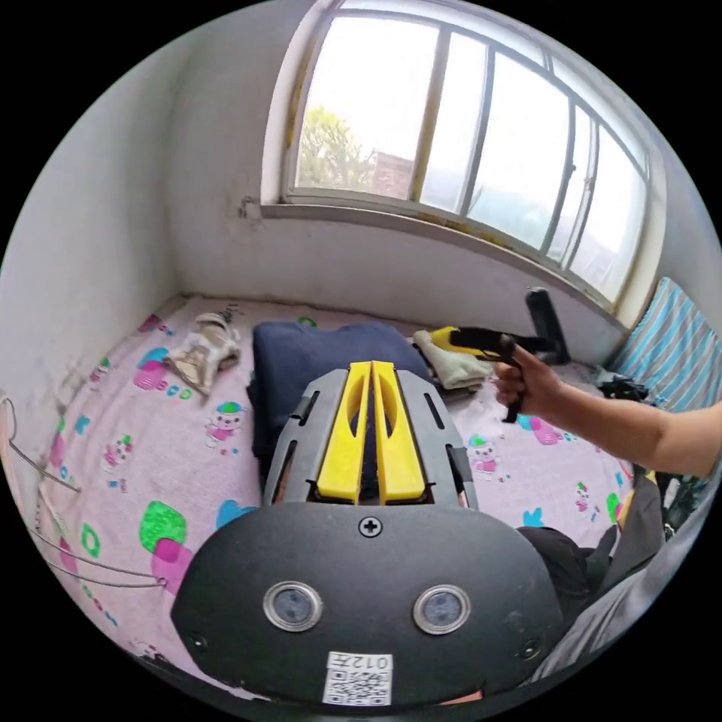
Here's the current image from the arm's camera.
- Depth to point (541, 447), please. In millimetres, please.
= 749
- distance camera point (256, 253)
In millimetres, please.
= 1030
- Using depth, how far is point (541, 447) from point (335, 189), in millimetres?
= 1725
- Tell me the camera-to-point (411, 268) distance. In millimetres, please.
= 1046
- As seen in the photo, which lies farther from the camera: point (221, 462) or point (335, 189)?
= point (335, 189)
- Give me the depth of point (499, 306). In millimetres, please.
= 1122
